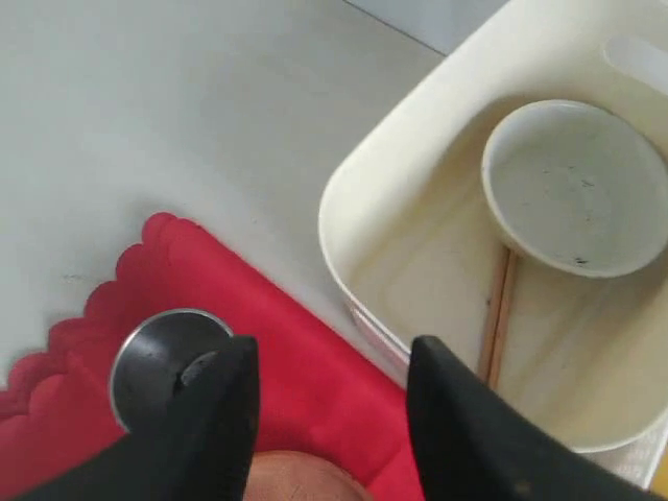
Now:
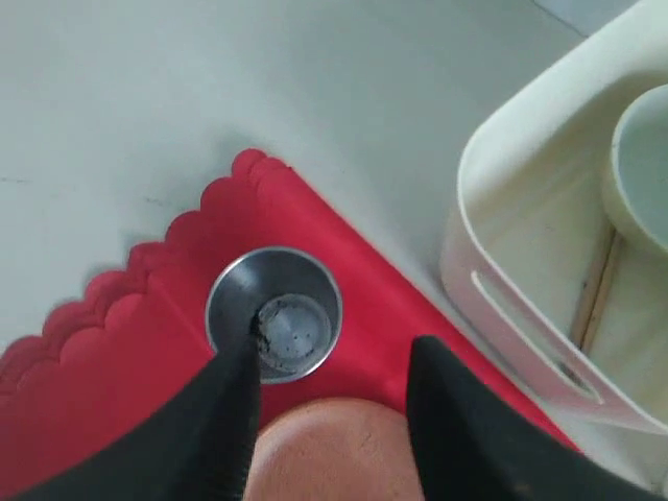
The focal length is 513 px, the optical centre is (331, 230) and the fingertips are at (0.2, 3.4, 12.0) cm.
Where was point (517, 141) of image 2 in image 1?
[390, 177]
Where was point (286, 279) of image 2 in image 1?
[198, 339]
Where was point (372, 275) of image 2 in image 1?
[286, 321]
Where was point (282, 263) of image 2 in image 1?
[188, 325]
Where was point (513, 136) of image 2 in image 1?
[382, 174]
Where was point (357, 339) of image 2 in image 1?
[276, 388]
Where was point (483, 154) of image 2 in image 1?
[353, 196]
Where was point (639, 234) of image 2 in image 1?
[519, 249]
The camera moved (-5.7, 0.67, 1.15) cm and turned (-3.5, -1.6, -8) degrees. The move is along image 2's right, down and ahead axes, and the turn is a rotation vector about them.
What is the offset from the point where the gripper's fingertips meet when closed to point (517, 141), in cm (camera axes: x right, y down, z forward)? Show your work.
Match in image 1: (390, 177)
Lens distortion: small
With the camera's turn undone = (390, 177) rotated by (3.5, 1.6, 8) degrees = (414, 155)
Parallax in x = 414 − 517 = -103 px
Pixels from centre = 414 − 331 = 83 px
Depth = (focal length × move right − pixels from centre × move ahead) ÷ parallax = (513 × (-5.7) − 83 × 1.15) ÷ (-103) = (-2924.1 − 95.45) ÷ (-103) = -3019.55 ÷ (-103) = 29.3 cm
Right of the camera = (x − centre x) × depth ÷ focal length = (517 − 331) × 29.3 ÷ 513 = 10.6 cm
Down from the camera = (y − centre y) × depth ÷ focal length = (141 − 230) × 29.3 ÷ 513 = -5.1 cm
From the fingertips = (right, down, depth) − fingertips = (10.6, -5.1, 29.3) − (0.2, 3.4, 12.0) = (10.4, -8.5, 17.3) cm
Would the fingertips close on that exact spot? no
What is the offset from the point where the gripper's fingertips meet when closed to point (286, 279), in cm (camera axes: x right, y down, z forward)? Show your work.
Match in image 1: (198, 339)
Lens distortion: small
With the camera's turn undone = (198, 339) rotated by (3.5, 1.6, 8) degrees = (203, 288)
Parallax in x = 203 − 286 = -83 px
Pixels from centre = 203 − 331 = -128 px
Depth = (focal length × move right − pixels from centre × move ahead) ÷ parallax = (513 × (-5.7) − (-128) × 1.15) ÷ (-83) = (-2924.1 − (-147.2)) ÷ (-83) = -2776.9 ÷ (-83) = 33.5 cm
Right of the camera = (x − centre x) × depth ÷ focal length = (286 − 331) × 33.5 ÷ 513 = -2.9 cm
Down from the camera = (y − centre y) × depth ÷ focal length = (279 − 230) × 33.5 ÷ 513 = 3.2 cm
From the fingertips = (right, down, depth) − fingertips = (-2.9, 3.2, 33.5) − (0.2, 3.4, 12.0) = (-3.1, -0.2, 21.5) cm
Would the fingertips close on that exact spot? no
